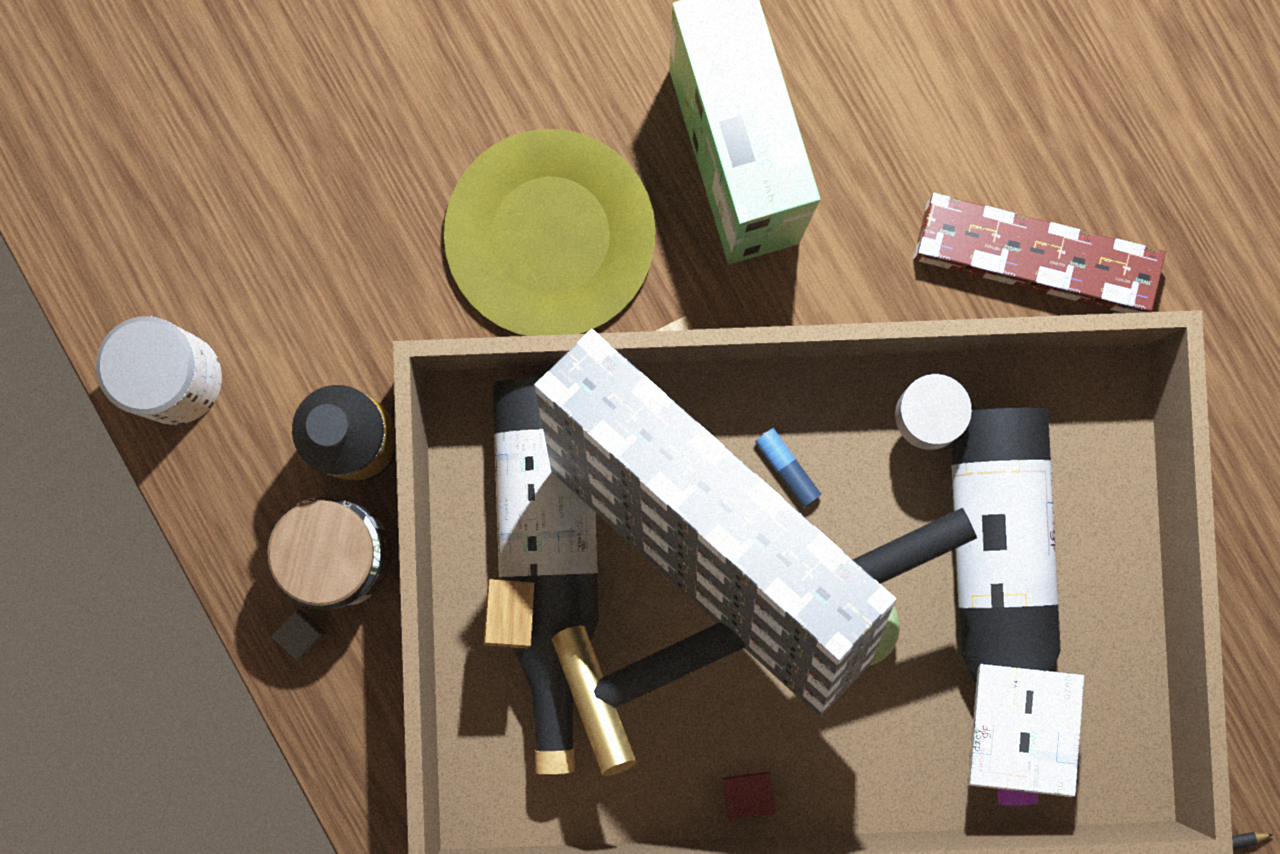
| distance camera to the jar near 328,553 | 158 centimetres |
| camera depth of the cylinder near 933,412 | 159 centimetres |
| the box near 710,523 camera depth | 139 centimetres |
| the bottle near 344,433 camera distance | 152 centimetres |
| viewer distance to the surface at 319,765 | 166 centimetres |
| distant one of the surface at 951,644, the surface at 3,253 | The surface at 3,253 |
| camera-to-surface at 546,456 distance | 160 centimetres |
